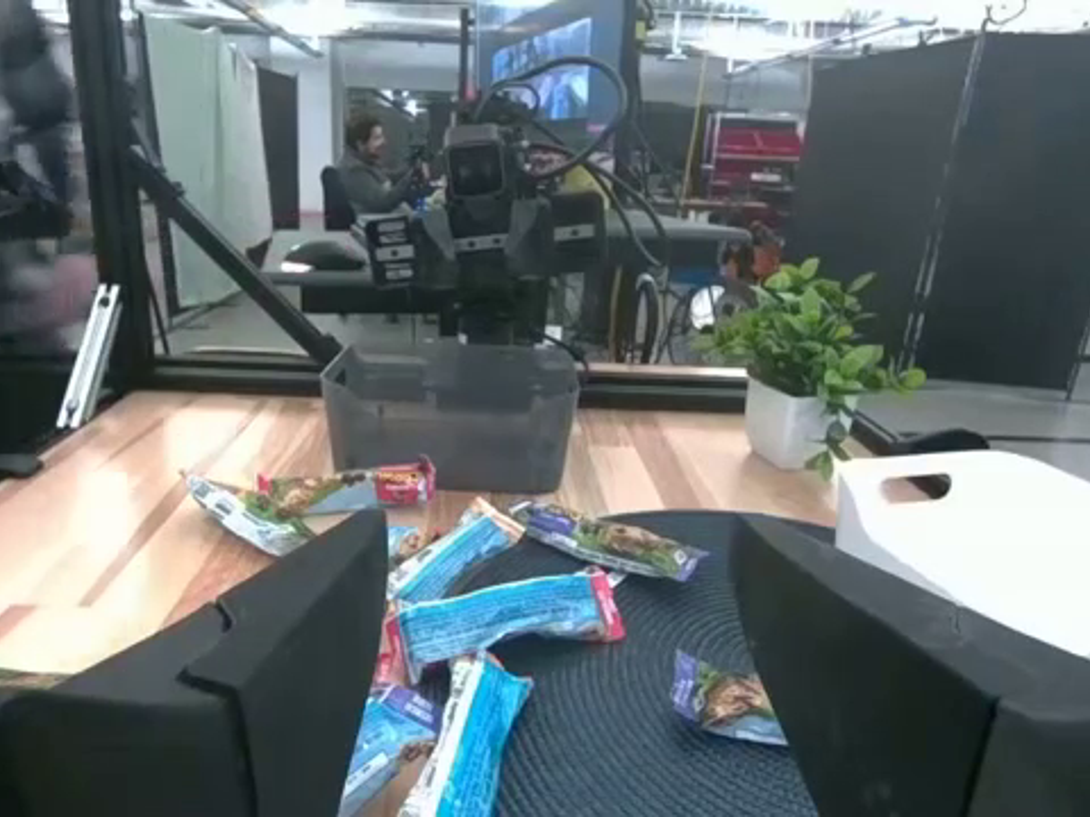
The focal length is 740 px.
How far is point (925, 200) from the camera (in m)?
3.597
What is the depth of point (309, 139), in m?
4.020
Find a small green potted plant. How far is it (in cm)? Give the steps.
Pixel: (791, 337)
Endpoints: (769, 280), (849, 427)
Size in pixels = √((849 - 769)² + (427 - 280)²) = 167 px
Physical size ≈ 13.9 cm
Depth = focal length × physical size / size in pixels = 740 × 13.9 / 167 = 61.6 cm
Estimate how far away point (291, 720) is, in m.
0.069
